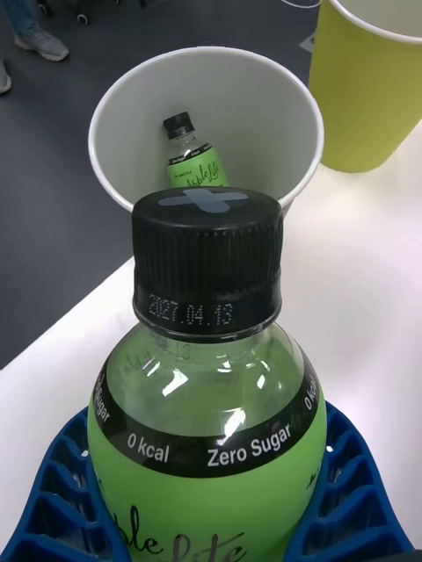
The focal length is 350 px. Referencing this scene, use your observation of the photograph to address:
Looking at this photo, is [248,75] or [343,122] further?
[343,122]

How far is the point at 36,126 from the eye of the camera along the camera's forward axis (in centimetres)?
161.3

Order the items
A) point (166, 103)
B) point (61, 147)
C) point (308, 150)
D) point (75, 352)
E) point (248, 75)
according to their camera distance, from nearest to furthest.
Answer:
point (308, 150) < point (248, 75) < point (166, 103) < point (75, 352) < point (61, 147)

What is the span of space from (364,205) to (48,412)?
538 mm

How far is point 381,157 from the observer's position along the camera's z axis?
20.91 inches

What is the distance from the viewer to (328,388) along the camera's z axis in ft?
1.442

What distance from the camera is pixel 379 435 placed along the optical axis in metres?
0.418

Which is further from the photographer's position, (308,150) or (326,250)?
(326,250)

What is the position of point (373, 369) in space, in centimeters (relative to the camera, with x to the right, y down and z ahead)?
(21.3, 11.2, 44.7)

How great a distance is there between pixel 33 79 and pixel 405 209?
192.2 centimetres

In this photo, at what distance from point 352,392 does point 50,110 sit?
181.9cm

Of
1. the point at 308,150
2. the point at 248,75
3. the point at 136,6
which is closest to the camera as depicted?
the point at 308,150

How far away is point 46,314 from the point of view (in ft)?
4.139

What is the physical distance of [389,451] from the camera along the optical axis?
0.412 metres

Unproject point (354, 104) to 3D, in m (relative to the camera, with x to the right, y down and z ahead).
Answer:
(0.183, -0.225, 0.432)

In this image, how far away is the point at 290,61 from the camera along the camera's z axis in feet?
5.653

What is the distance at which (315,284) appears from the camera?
1.609 ft

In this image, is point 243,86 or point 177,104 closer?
point 243,86

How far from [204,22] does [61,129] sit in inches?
39.03

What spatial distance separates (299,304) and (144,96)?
32.0cm

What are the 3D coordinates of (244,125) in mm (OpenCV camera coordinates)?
(40, -181, 394)

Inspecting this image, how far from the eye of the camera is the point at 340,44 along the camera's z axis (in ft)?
1.253

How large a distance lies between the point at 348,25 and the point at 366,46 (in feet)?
0.091
